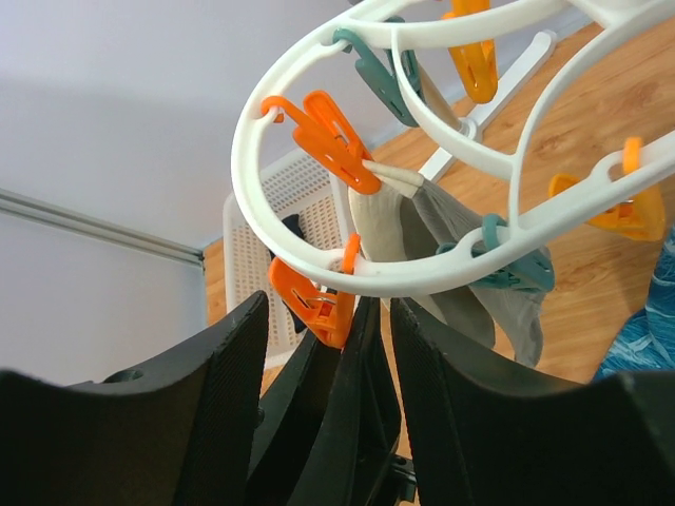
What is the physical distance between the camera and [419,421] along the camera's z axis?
103 millimetres

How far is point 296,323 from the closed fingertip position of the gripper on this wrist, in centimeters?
59.7

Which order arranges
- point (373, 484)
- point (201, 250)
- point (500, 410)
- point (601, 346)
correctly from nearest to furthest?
point (500, 410) → point (373, 484) → point (601, 346) → point (201, 250)

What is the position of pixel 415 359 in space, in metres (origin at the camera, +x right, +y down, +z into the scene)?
(0.022, 0.029, 0.108)

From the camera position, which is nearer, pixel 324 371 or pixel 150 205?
pixel 324 371

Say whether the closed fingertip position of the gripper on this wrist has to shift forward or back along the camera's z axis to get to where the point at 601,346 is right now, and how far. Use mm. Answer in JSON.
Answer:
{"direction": "forward", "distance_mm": 321}

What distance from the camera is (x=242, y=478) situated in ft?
0.353

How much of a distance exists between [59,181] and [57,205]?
7.7 cm

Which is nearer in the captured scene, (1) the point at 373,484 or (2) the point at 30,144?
(1) the point at 373,484

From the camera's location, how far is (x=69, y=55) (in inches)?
20.40

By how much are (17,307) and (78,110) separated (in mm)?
351

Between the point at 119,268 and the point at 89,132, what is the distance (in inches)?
12.91

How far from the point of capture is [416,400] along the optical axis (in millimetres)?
107

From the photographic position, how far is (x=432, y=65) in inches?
24.75

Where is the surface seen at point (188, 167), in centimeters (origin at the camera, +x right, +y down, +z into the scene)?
(-26.3, -15.3, 74.2)

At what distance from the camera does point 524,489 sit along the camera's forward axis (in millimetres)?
53

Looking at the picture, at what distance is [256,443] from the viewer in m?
0.152

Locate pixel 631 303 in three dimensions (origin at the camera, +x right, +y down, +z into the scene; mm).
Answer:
(344, 60, 464)

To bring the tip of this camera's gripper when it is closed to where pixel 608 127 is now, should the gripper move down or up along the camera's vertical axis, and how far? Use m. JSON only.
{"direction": "up", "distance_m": 0.183}

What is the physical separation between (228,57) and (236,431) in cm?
56.7

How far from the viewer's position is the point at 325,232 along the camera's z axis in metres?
0.768

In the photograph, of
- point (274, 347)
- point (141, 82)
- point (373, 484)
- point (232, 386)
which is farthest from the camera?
point (274, 347)

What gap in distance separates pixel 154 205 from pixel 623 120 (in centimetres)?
80.2

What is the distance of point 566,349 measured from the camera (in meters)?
0.491

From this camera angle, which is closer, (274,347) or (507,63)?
(507,63)

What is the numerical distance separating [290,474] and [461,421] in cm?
10.8

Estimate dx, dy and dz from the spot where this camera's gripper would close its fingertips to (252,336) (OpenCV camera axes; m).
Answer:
(-0.023, 0.005, -0.028)
